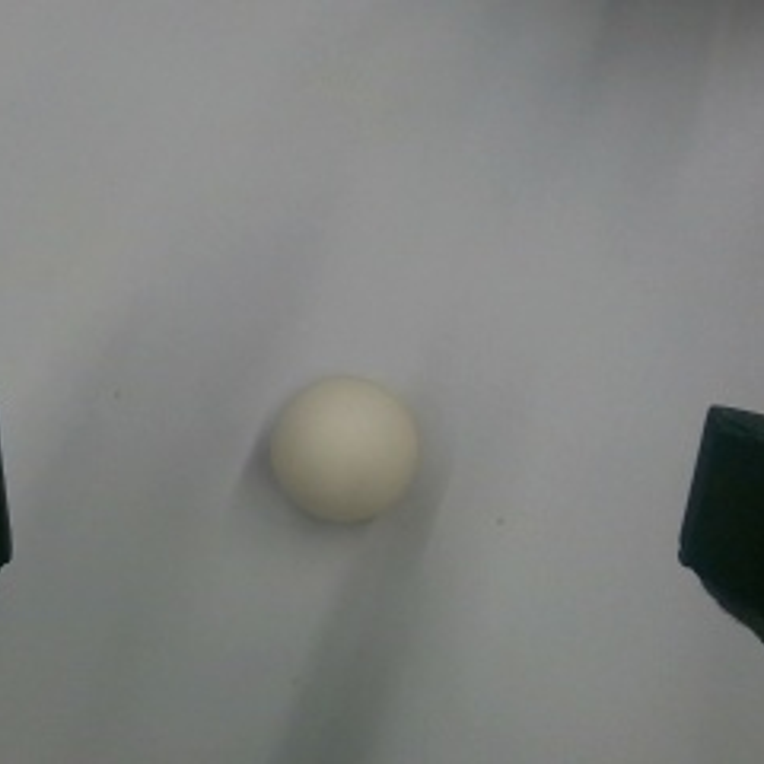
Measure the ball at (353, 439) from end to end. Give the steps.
Real size ≈ 4.0 cm
Endpoints: (290, 503), (396, 397)
Size in pixels = √((396 − 290)² + (503 − 397)²) = 150 px
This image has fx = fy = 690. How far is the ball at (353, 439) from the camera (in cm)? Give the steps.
Depth = focal length × real size ÷ size in pixels = 690 × 4.0 ÷ 150 = 18.4 cm
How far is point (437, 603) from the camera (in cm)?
19.5
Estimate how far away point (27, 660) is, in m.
0.202
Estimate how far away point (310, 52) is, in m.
0.290
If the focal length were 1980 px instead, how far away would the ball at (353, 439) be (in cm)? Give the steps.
Depth = focal length × real size ÷ size in pixels = 1980 × 4.0 ÷ 150 = 52.8 cm
